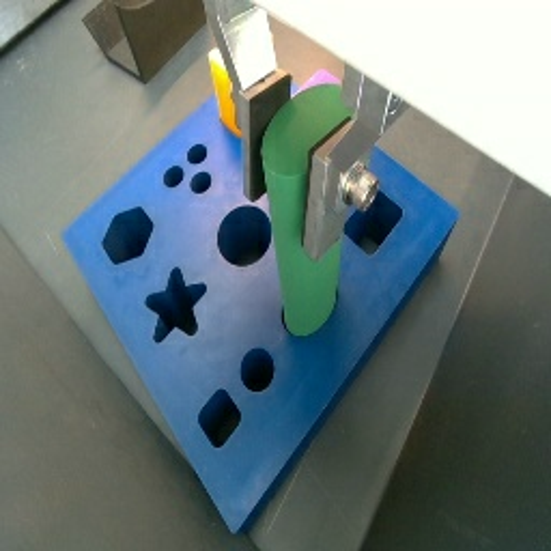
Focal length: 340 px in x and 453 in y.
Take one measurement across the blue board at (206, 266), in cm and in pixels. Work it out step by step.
True size: about 23.1 cm
Opposite edges: (109, 194), (351, 373)
Apparent size = sqrt((351 - 109)^2 + (373 - 194)^2) = 301 px
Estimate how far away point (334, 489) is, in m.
0.236
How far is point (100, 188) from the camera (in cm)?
36.8
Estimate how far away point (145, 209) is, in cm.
28.5
